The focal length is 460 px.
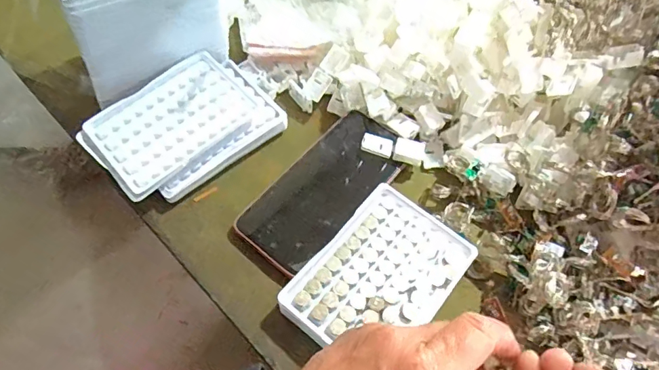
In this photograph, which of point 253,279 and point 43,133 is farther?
point 43,133

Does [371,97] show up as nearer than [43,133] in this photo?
Yes

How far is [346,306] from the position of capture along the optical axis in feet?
1.084

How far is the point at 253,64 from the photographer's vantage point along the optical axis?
0.480m

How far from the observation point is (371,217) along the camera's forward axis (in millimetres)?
367

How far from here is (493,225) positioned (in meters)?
0.396

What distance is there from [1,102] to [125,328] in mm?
565

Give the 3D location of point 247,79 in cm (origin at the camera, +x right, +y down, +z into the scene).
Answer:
(-8.1, -10.5, 45.5)

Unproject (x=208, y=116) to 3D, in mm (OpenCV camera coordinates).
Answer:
(-108, -61, 408)

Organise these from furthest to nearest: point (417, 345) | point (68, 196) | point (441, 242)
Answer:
point (68, 196) > point (441, 242) > point (417, 345)

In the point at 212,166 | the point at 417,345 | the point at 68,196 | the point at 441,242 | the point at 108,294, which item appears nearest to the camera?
the point at 417,345

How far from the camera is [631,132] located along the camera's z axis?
362 millimetres

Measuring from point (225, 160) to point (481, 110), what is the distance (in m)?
0.230

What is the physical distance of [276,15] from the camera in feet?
1.553

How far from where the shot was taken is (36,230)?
4.008 feet

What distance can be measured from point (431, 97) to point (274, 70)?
159 millimetres

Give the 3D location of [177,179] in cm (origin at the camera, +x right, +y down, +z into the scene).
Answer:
(-12.9, -0.4, 39.0)

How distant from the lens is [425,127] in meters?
0.424

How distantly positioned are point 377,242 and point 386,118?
13.5 centimetres

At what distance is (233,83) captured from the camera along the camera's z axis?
0.429 meters

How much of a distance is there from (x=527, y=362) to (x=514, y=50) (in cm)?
25.4

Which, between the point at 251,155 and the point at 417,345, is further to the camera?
the point at 251,155

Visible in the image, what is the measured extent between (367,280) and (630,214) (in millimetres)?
201
